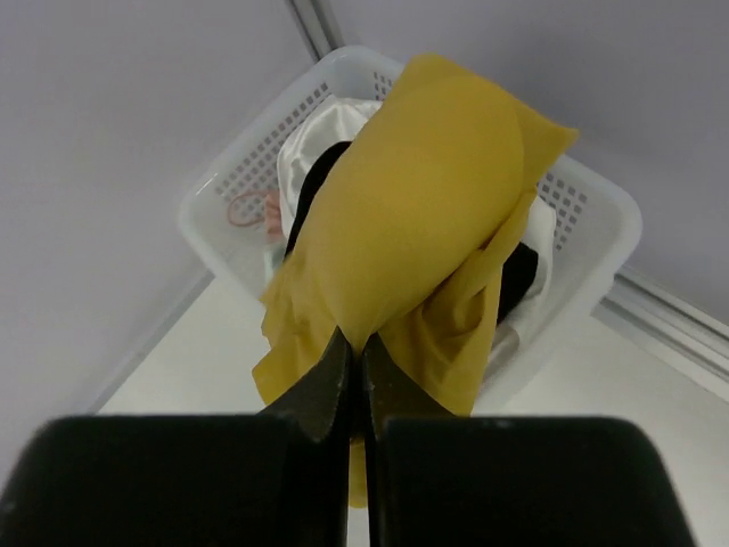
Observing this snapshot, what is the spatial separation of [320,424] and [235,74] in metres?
0.43

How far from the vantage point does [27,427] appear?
1.559 ft

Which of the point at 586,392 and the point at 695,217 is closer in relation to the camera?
the point at 695,217

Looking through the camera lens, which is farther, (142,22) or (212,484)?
(142,22)

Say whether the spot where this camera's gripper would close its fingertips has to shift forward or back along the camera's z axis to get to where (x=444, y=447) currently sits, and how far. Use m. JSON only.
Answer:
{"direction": "back", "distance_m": 0.116}

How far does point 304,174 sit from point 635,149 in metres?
0.27

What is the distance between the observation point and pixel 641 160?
309mm

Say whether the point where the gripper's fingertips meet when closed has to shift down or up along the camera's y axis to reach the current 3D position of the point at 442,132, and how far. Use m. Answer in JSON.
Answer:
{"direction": "up", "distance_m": 0.068}

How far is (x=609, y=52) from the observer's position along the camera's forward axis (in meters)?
0.26

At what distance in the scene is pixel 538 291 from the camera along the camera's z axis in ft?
1.13

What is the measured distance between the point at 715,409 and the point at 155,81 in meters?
0.53

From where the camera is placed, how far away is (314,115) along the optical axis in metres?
0.46

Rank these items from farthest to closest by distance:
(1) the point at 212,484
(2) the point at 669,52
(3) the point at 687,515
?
(3) the point at 687,515, (2) the point at 669,52, (1) the point at 212,484

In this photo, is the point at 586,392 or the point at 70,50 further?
the point at 586,392

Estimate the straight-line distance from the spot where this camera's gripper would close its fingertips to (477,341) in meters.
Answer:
0.04

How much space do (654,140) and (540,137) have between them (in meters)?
0.19

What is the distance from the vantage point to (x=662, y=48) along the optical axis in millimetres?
239

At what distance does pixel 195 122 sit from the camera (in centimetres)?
42.5

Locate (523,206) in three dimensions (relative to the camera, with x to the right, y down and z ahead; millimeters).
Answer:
(56, -23, 154)

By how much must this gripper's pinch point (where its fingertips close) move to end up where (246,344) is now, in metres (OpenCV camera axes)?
(-0.126, 0.057, 0.343)

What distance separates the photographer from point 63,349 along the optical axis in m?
0.45

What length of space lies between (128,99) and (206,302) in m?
0.24

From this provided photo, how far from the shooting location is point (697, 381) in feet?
1.19

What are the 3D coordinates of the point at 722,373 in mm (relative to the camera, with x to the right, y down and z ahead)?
(294, 80, 360)

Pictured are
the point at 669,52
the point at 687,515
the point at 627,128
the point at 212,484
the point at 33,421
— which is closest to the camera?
the point at 212,484

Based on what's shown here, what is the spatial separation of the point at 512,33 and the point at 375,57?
168 mm

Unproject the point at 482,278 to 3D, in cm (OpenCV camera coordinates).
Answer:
(3.9, 0.1, 14.4)
